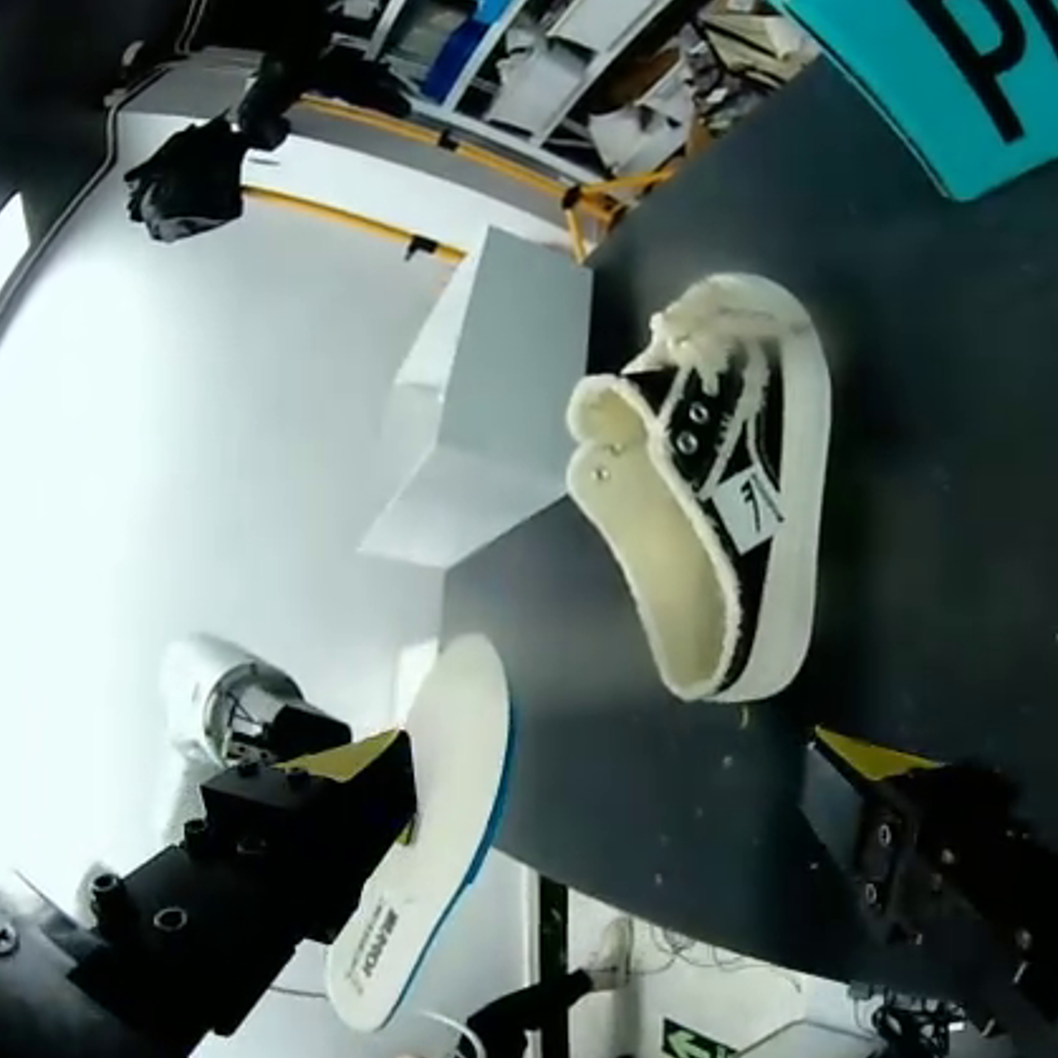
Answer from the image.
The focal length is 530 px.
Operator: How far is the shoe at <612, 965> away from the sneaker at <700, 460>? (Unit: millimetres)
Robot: I'd say 1703 mm.
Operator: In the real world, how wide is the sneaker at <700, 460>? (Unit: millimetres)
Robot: I'd say 135 mm.
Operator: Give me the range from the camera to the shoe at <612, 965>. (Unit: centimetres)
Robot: Looks like 129.8 cm.
